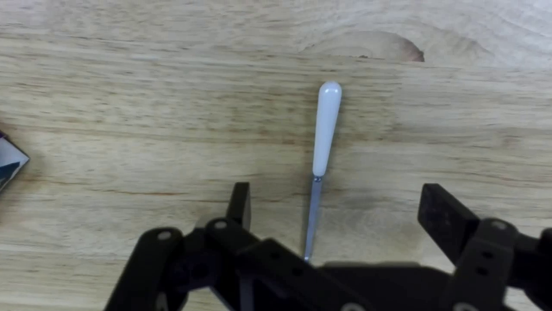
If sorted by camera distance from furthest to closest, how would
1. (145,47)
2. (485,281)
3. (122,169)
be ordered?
(122,169)
(145,47)
(485,281)

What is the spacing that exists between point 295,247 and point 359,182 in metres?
0.067

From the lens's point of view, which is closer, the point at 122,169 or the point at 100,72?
the point at 100,72

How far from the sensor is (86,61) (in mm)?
189

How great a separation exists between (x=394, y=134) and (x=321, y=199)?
66 millimetres

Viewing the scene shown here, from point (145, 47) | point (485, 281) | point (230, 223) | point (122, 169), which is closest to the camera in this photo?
point (485, 281)

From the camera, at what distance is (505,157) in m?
0.216

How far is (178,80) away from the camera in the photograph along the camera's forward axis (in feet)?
0.635

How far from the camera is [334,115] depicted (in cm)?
19.7

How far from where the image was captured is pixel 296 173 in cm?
21.6

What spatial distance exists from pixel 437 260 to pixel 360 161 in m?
0.104

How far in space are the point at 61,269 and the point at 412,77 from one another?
11.03 inches

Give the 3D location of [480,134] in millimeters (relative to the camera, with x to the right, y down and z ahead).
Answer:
(135, -15, 210)

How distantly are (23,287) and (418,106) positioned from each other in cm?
31.3

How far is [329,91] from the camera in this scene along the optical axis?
192 millimetres

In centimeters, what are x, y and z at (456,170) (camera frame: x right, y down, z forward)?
(12.3, 0.9, 21.8)

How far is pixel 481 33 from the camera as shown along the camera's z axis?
0.190 meters

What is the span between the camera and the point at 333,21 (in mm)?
186

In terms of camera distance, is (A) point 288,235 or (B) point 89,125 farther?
(A) point 288,235

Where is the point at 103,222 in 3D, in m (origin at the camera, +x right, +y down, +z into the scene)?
(-0.123, 0.046, 0.223)

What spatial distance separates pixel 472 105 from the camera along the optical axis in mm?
204

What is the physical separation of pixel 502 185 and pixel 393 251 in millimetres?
88

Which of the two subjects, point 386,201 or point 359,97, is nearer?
point 359,97
